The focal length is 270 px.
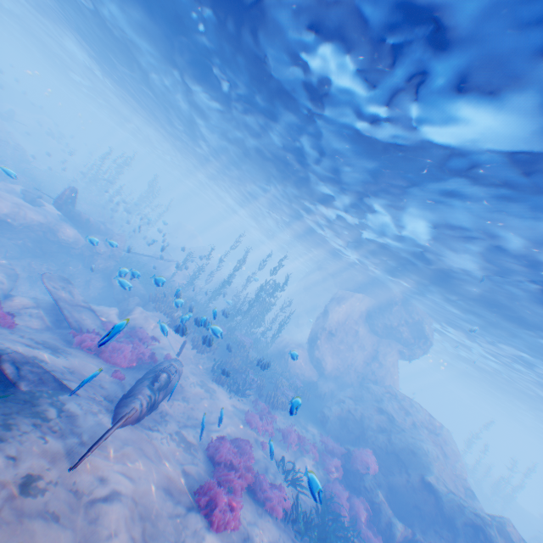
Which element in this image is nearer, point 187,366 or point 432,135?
point 432,135

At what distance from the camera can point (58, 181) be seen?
33.2 meters

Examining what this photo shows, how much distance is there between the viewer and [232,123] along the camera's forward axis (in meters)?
16.8

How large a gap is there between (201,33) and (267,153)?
23.1ft

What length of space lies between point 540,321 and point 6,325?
2180cm

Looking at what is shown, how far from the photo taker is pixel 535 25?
4.75m

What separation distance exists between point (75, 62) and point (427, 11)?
38.9 m

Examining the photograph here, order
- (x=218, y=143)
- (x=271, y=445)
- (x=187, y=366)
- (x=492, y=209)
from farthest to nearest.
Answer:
(x=218, y=143) → (x=187, y=366) → (x=492, y=209) → (x=271, y=445)

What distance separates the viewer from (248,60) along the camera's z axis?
34.8ft

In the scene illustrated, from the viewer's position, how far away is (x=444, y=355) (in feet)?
131

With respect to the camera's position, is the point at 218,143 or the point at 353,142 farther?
the point at 218,143

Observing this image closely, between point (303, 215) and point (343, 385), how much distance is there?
49.5ft

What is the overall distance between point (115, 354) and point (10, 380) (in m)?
5.30

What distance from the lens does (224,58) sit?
37.6ft

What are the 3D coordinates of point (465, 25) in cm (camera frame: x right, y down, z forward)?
(383, -487, 537)

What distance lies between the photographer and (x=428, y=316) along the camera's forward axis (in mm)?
26203

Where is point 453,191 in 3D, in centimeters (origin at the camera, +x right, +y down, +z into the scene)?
(639, -282, 954)

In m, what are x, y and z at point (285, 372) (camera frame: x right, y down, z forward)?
(1.13, 8.15, 21.83)

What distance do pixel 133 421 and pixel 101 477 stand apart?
2812 mm

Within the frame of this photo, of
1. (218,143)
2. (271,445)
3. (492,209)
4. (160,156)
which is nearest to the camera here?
(271,445)

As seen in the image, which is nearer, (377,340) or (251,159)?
(251,159)

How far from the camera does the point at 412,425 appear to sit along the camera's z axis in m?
17.9

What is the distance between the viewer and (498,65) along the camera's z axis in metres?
5.59
